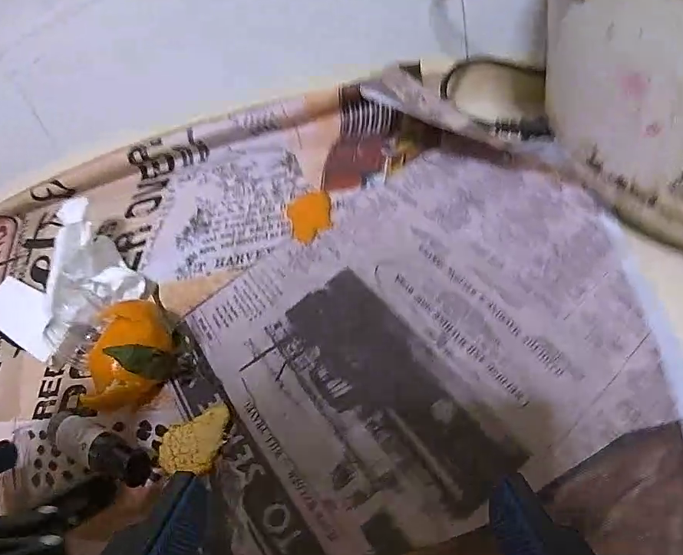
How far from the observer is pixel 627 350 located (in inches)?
9.03

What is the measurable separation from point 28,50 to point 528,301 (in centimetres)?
48.1

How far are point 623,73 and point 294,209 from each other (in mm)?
251

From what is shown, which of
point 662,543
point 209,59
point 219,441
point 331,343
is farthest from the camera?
point 209,59

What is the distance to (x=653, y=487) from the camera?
0.581 feet

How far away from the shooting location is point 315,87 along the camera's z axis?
41.4 cm

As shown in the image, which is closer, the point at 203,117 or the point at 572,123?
the point at 572,123

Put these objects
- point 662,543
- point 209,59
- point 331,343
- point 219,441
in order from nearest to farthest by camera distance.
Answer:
point 662,543 < point 219,441 < point 331,343 < point 209,59

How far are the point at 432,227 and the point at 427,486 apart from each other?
176mm

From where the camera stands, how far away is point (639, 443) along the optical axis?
0.637 ft

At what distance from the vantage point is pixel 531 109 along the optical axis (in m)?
0.377

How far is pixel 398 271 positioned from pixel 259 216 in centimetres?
12.8

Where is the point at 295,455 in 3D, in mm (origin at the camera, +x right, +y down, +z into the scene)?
(-24, 91, 229)

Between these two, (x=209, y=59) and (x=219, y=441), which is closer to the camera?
(x=219, y=441)

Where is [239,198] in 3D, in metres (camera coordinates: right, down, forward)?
(-0.084, -0.068, 0.386)

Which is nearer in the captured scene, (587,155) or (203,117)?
(587,155)

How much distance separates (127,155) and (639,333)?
1.513 ft

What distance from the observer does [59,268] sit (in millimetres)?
310

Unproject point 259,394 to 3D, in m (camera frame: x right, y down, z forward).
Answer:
(-0.046, 0.065, 0.258)

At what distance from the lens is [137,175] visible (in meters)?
0.451

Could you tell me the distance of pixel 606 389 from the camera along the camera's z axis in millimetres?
218

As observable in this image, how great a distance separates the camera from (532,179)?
0.333 meters

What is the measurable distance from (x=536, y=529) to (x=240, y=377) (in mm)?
214
